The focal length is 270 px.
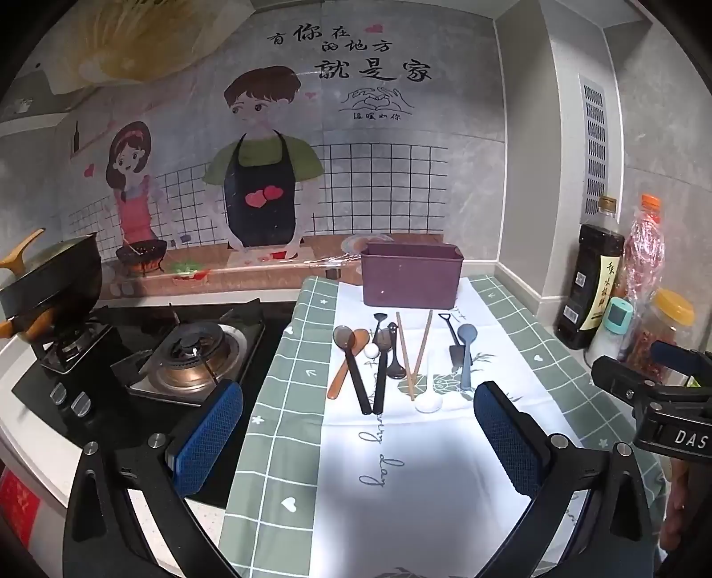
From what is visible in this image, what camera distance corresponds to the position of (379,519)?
0.603 ft

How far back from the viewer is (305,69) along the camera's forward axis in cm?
40.2

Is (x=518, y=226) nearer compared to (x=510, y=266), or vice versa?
(x=518, y=226)

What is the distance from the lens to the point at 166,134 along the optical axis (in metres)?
0.44

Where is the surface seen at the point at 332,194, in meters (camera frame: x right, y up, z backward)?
(-0.050, 0.219, -0.534)

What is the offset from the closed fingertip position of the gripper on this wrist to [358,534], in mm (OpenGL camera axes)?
(2, -165, -40)

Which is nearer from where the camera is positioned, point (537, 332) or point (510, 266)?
point (537, 332)

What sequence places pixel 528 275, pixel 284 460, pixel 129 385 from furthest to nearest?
pixel 528 275 → pixel 129 385 → pixel 284 460

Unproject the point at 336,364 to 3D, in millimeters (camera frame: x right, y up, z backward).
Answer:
(-29, -91, -383)

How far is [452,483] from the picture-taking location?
0.687 feet

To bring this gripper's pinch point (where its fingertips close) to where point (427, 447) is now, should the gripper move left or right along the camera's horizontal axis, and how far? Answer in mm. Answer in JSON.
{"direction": "right", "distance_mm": 74}

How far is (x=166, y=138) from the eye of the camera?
0.44 metres

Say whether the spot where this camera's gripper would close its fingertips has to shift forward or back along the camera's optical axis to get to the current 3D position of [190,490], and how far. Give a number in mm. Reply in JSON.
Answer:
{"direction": "back", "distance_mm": 74}

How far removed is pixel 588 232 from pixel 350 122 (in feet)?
1.57

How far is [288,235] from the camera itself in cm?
57.2

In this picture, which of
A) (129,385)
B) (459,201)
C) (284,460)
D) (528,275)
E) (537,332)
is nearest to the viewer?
(284,460)

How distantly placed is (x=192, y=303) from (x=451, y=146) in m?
0.68

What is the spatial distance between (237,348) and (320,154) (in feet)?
1.31

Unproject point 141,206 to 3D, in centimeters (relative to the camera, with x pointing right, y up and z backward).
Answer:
(-55.5, 24.2, -51.2)

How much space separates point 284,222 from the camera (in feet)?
1.83

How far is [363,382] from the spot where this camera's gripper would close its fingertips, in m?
0.23

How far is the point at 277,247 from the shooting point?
0.58 m

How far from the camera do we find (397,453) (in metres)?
0.25

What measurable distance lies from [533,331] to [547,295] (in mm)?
87

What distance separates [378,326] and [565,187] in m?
0.42

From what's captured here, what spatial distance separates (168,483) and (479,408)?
0.11 m

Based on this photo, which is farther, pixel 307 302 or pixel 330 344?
pixel 307 302
